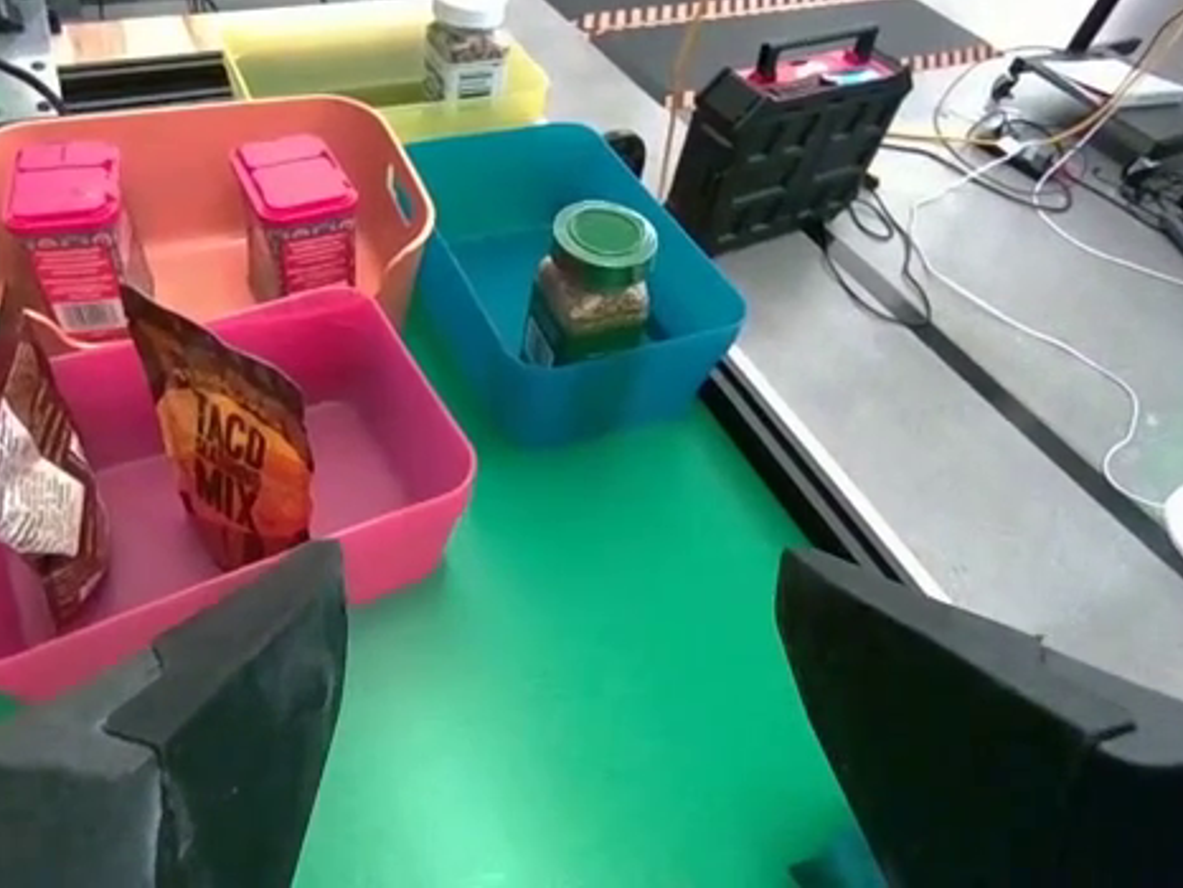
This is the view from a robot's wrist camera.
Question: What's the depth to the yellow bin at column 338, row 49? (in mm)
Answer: 582 mm

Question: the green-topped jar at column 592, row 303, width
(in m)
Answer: 0.049 m

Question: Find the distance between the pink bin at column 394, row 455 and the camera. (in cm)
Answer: 38.4 cm

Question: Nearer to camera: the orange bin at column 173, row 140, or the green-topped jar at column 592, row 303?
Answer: the green-topped jar

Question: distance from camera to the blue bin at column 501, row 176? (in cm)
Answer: 49.9 cm

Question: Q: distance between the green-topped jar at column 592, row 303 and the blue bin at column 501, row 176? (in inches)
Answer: 7.0 in

